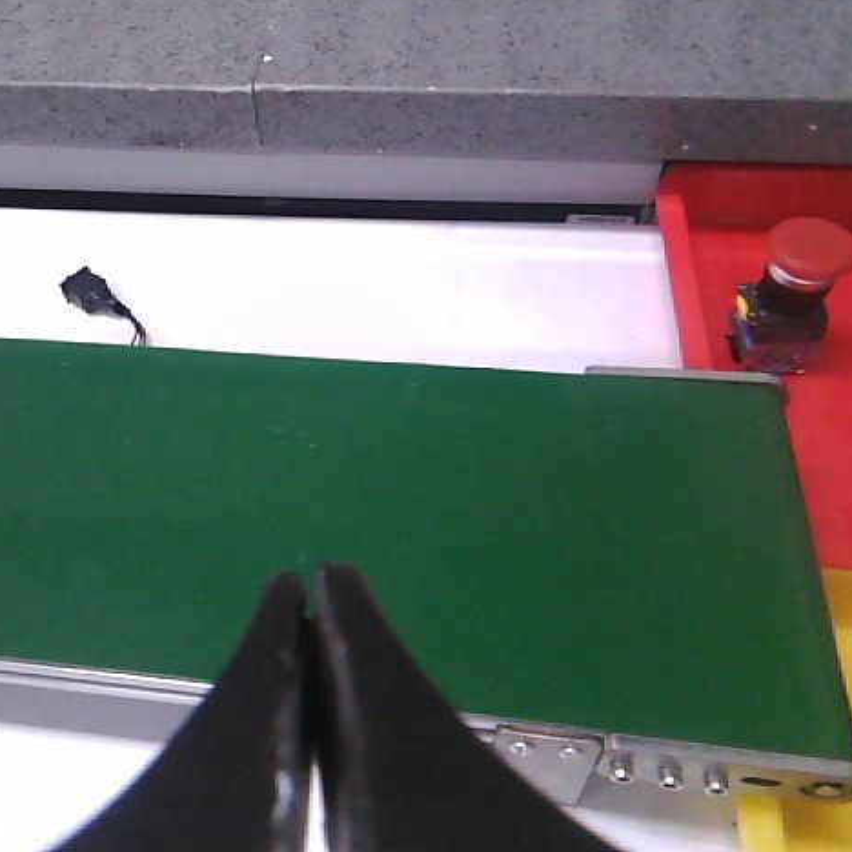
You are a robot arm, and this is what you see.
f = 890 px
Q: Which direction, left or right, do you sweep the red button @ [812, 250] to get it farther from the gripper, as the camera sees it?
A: right
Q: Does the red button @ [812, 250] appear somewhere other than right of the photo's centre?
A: no
